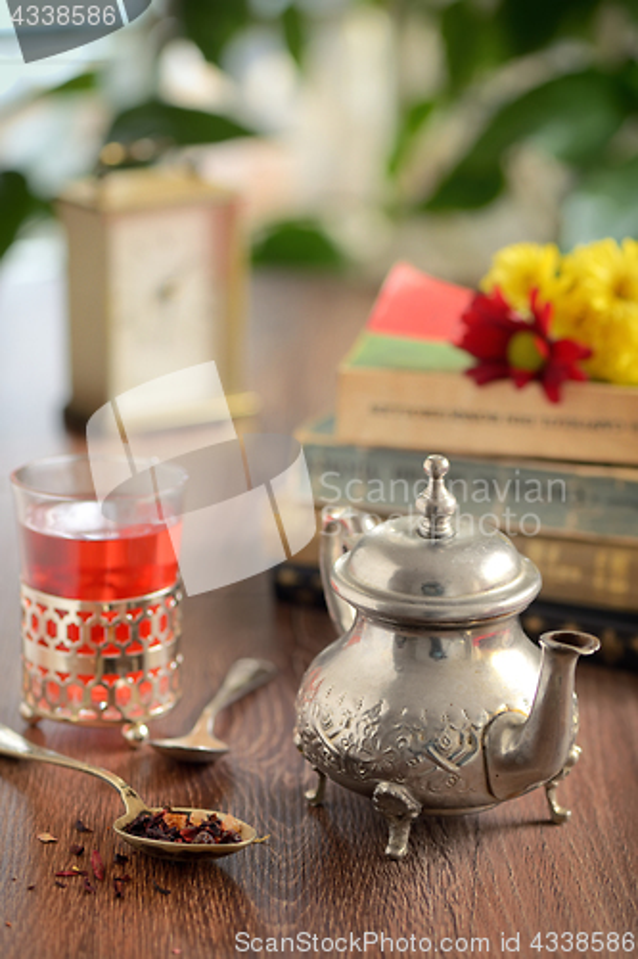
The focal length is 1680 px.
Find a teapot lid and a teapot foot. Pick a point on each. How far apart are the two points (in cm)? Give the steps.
Teapot lid: at (435, 564), depth ≈ 51.8 cm
Teapot foot: at (397, 816), depth ≈ 52.7 cm
Difference across the image ≈ 8.0 cm
Depth difference = 52.7 - 51.8 = 0.9 cm
Distance = √(difference across the image² + depth difference²) = √(8.0² + 0.9²) = 8.1 cm
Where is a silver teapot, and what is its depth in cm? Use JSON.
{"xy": [433, 668], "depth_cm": 52.3}
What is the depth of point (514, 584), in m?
0.524
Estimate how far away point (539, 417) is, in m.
0.692
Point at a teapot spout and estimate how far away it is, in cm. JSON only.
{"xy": [543, 725], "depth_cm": 50.9}
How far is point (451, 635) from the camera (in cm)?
52.3
